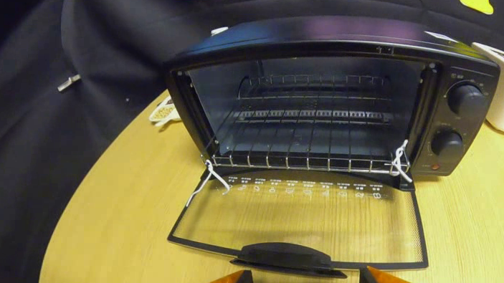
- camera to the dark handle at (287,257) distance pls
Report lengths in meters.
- 0.190m
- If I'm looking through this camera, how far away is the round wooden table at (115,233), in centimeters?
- 30.3cm
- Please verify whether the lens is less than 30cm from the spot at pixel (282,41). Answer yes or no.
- Yes
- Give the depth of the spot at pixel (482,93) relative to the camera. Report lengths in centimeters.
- 13.1cm
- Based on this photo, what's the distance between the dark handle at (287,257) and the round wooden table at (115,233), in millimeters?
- 283mm
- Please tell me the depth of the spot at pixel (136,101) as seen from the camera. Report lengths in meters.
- 0.748m
